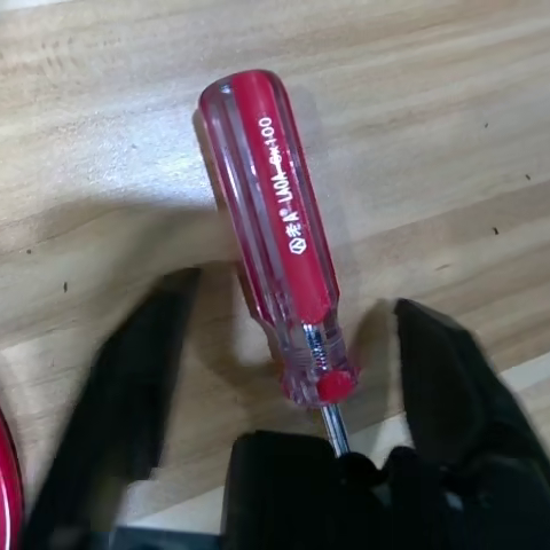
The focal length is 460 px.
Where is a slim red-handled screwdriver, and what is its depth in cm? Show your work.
Pixel: (274, 229)
Edges: (245, 275), (329, 252)
Size in pixels = √((329 − 245)² + (275 − 252)²) = 87 px
True size ≈ 2.2 cm
Distance = focal length × true size / size in pixels = 460 × 2.2 / 87 = 11.6 cm
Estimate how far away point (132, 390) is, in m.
0.08
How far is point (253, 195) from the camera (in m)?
0.11
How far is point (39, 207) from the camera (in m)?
0.11
